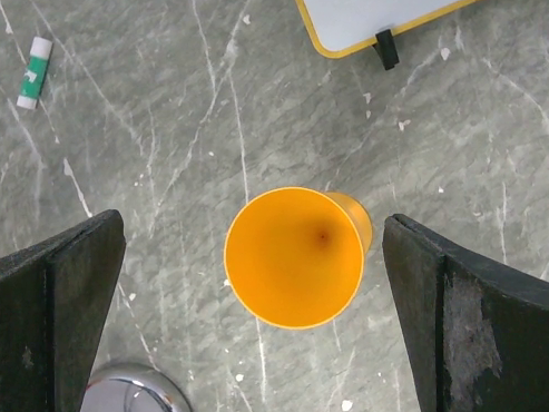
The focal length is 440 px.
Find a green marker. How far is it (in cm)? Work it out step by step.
Location: (32, 82)
Edges: (25, 108), (43, 39)
Size in the image = √((43 - 25)² + (108 - 39)²) = 71 px
True size ≈ 8.2 cm
Depth = focal length · true size / size in the image = 440 · 8.2 / 71 = 50.8 cm
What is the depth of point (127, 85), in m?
0.480
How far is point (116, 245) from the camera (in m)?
0.143
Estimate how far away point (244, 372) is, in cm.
43.3
